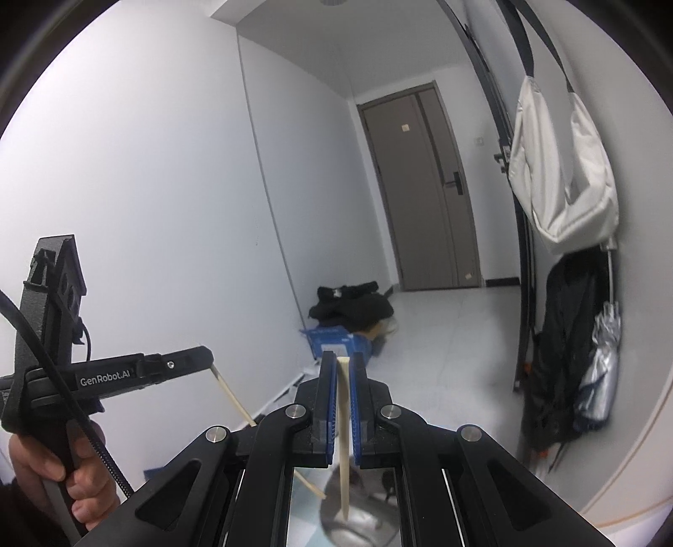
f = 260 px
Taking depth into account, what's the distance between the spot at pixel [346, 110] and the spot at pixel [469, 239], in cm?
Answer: It comes to 175.3 centimetres.
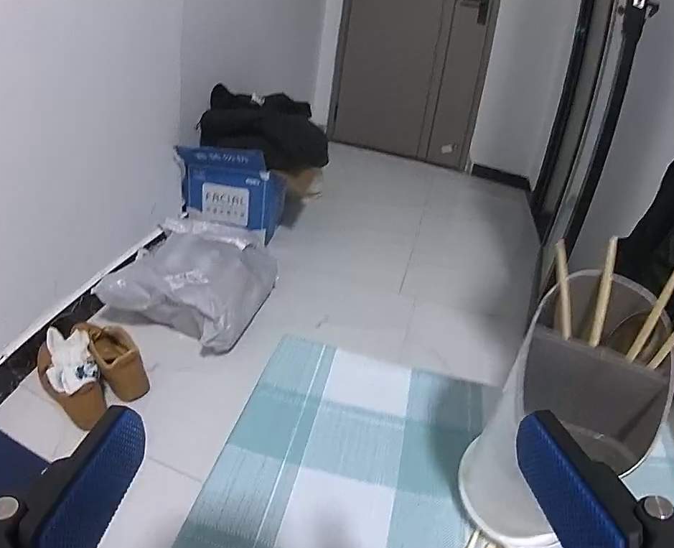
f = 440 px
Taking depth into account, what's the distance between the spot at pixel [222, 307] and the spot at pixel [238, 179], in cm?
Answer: It comes to 50.1 centimetres.
